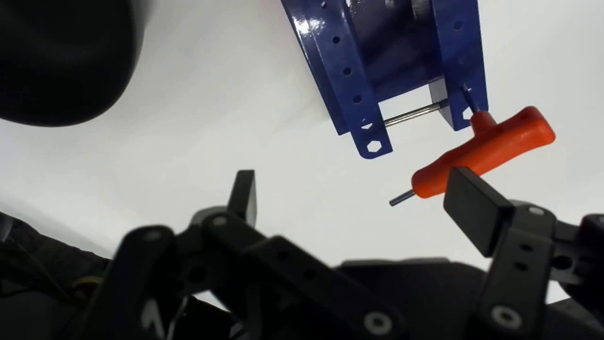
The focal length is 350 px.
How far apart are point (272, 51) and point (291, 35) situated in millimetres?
22

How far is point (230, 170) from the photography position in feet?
1.252

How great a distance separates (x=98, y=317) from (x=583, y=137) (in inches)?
16.99

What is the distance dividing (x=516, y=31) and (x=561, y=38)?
0.040m

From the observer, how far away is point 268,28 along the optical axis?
297 mm

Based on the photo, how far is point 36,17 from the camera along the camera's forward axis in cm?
29.2

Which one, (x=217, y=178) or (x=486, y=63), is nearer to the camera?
(x=486, y=63)

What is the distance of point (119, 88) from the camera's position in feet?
0.933

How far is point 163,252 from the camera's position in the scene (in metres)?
0.094

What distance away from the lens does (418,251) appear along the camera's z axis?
451 mm

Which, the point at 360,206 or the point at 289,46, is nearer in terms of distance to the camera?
the point at 289,46

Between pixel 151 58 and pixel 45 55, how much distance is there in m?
0.091

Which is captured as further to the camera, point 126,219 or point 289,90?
point 126,219

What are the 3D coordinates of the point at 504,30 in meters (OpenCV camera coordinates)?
(0.170, -0.119, 0.294)

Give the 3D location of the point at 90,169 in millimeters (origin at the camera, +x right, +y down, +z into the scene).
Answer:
(-237, -3, 384)

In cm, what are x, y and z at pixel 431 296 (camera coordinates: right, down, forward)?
(3.1, 3.0, 8.4)

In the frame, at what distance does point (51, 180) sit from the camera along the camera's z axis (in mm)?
393

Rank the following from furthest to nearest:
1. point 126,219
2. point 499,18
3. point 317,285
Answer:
point 126,219, point 499,18, point 317,285

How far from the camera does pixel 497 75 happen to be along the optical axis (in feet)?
1.035

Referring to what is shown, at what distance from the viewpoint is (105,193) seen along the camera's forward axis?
1.325ft

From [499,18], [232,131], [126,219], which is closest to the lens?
[499,18]

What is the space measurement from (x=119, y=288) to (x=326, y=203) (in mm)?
331

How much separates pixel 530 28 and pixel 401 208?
214mm
